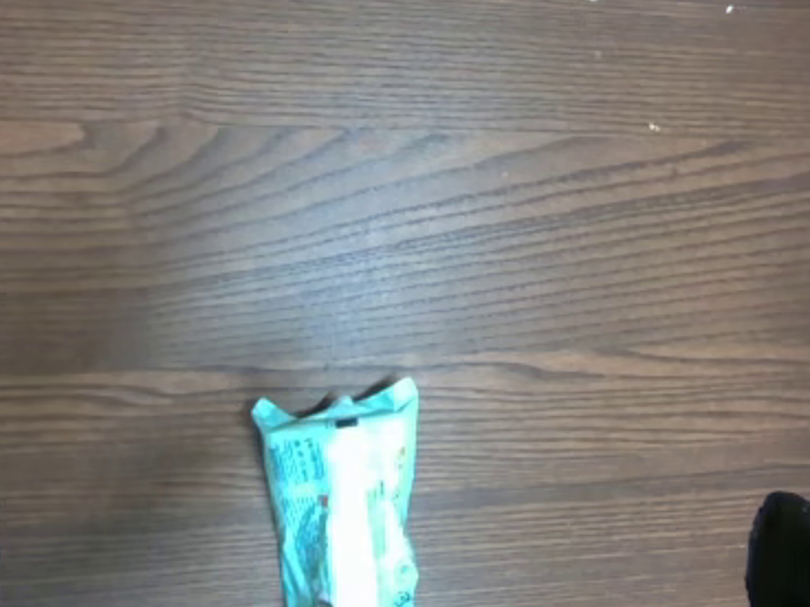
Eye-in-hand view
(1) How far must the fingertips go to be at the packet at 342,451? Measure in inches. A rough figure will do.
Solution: 9 in
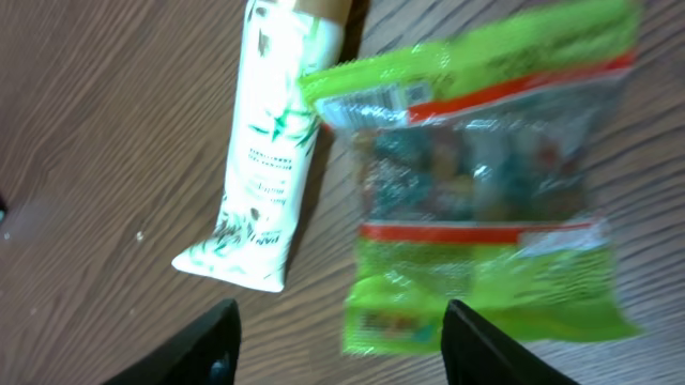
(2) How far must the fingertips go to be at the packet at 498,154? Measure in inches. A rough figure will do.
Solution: 4 in
